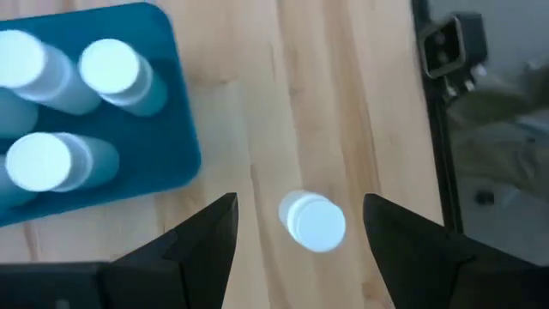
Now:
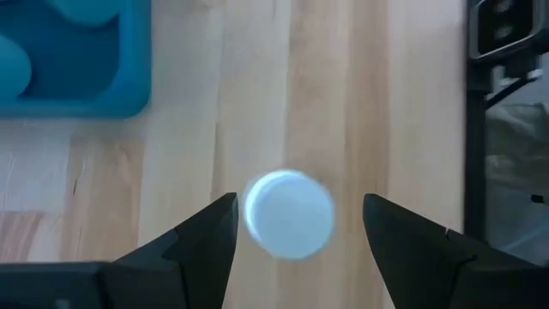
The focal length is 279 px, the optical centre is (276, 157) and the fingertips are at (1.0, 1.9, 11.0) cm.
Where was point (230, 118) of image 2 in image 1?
[260, 159]
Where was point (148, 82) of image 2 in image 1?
[198, 149]
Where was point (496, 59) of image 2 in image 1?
[442, 75]
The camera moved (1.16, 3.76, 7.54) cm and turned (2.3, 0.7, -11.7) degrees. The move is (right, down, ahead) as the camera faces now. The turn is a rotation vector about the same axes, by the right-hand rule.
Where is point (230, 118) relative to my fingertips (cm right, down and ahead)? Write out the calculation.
In image 1: (260, 159)
Lens distortion: small
With the camera's turn undone = (260, 159) rotated by (-2.3, -0.7, 11.7) degrees = (255, 166)
Disparity in y = 166 − 118 = 48 px
Pixels from centre = 166 − 157 = 9 px
Depth = (focal length × move down − pixels from centre × move ahead) / disparity = (279 × 3.76 − 9 × 7.54) / 48 = (1049.04 − 67.86) / 48 = 981.18 / 48 = 20.4 cm
Right of the camera = (x − centre x) × depth / focal length = (230 − 276) × 20.4 / 279 = -3.4 cm
Down from the camera = (y − centre y) × depth / focal length = (118 − 157) × 20.4 / 279 = -2.9 cm
From the fingertips = (right, down, depth) − fingertips = (-3.4, -2.9, 20.4) − (1.0, 1.9, 11.0) = (-4.4, -4.8, 9.4) cm
Would closing now pinch that exact spot? no
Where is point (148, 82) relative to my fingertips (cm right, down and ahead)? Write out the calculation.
In image 1: (198, 149)
Lens distortion: small
With the camera's turn undone = (198, 149) rotated by (-2.3, -0.7, 11.7) degrees = (197, 144)
Disparity in y = 144 − 82 = 62 px
Pixels from centre = 144 − 157 = -13 px
Depth = (focal length × move down − pixels from centre × move ahead) / disparity = (279 × 3.76 − (-13) × 7.54) / 62 = (1049.04 − (-98.02)) / 62 = 1147.06 / 62 = 18.5 cm
Right of the camera = (x − centre x) × depth / focal length = (148 − 276) × 18.5 / 279 = -8.5 cm
Down from the camera = (y − centre y) × depth / focal length = (82 − 157) × 18.5 / 279 = -5.0 cm
From the fingertips = (right, down, depth) − fingertips = (-8.5, -5.0, 18.5) − (1.0, 1.9, 11.0) = (-9.5, -6.9, 7.5) cm
Would closing now pinch that exact spot? no
